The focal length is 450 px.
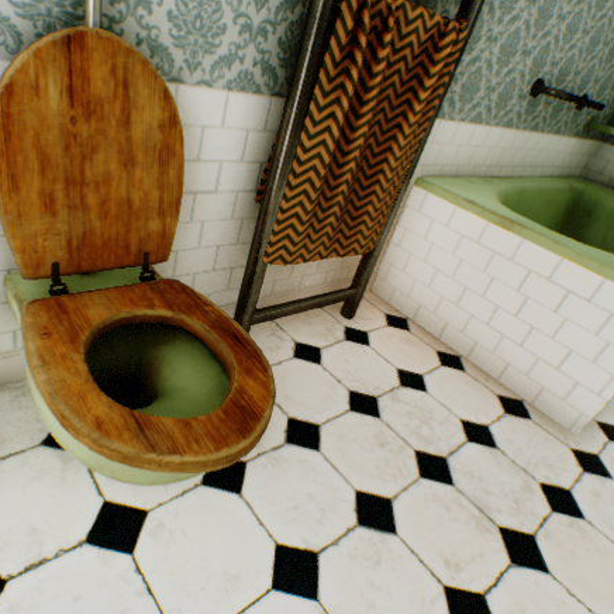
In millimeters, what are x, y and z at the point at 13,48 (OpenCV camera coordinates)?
(-796, -699, 1150)

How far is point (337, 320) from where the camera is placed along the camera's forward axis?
9.21 feet

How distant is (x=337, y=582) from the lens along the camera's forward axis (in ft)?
4.75

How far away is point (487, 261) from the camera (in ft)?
8.74

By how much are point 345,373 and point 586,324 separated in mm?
1212

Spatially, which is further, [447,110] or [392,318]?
[392,318]

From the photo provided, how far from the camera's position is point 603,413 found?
2.79 metres

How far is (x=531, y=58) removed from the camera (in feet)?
9.85

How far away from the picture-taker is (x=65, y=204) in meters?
1.29

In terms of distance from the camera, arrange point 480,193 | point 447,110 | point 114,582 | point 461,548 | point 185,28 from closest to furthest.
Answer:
point 114,582 < point 185,28 < point 461,548 < point 447,110 < point 480,193

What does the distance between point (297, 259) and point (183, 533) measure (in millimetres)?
1225

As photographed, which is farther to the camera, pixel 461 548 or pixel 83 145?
pixel 461 548

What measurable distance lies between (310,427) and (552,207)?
3.44 m

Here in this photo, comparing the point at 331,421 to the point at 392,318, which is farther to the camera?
the point at 392,318

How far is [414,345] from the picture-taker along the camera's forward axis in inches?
111

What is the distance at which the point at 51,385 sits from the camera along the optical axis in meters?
1.05

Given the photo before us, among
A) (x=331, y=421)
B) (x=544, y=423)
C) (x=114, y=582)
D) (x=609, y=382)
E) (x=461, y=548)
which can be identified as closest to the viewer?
(x=114, y=582)

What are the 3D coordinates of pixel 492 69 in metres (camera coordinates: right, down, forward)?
(1.07, -1.40, 2.77)

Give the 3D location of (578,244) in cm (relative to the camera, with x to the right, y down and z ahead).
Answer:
(141, -33, 252)

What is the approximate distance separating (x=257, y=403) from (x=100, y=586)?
69 centimetres

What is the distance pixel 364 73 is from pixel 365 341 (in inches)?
56.8

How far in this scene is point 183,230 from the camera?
6.13ft

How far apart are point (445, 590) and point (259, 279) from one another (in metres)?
1.36
